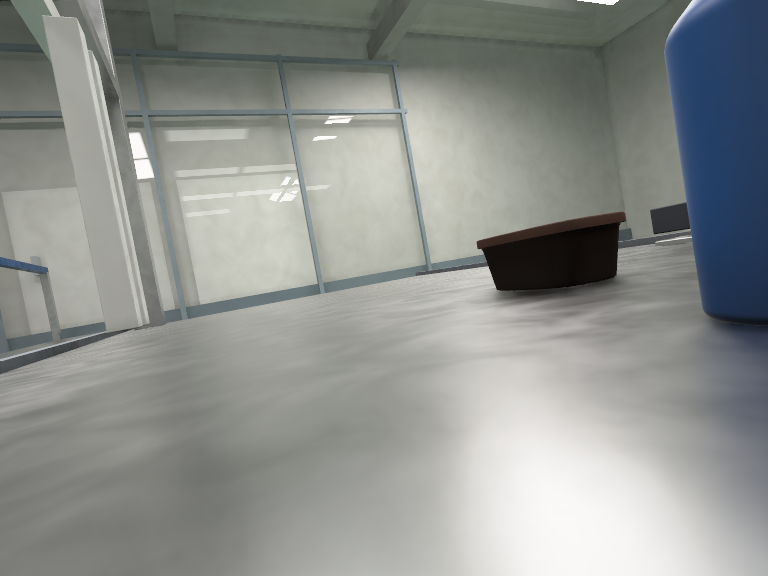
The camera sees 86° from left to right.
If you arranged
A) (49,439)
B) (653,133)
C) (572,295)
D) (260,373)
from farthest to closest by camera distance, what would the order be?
(653,133)
(572,295)
(260,373)
(49,439)

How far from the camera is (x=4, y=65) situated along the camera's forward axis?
15.542 feet

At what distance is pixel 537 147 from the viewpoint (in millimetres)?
7859

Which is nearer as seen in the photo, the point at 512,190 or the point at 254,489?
the point at 254,489

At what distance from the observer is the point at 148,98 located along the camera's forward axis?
17.396ft

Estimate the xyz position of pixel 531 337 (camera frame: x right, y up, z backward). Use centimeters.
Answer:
(6.5, -2.2, -18.2)

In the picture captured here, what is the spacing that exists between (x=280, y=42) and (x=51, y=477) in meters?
7.056

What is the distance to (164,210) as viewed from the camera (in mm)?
5123

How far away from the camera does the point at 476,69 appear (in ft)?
24.152

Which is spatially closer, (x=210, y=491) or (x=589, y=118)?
(x=210, y=491)

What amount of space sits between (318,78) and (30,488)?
6.946 meters

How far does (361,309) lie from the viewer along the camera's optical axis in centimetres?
50.5

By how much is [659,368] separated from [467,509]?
8.1cm

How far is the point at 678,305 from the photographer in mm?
194

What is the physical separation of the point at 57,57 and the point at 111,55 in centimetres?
70.1

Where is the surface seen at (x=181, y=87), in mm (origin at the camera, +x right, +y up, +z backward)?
(-2684, 2658, -5459)

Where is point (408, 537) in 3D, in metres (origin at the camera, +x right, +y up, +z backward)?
(0.004, -0.037, -0.062)

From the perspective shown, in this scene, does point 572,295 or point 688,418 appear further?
point 572,295

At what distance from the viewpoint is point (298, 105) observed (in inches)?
238.95

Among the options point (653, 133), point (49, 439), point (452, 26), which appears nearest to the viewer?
point (49, 439)

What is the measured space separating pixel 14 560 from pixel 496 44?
899.9cm

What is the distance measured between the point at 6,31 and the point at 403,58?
5.168m

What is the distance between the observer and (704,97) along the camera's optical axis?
13.6 centimetres
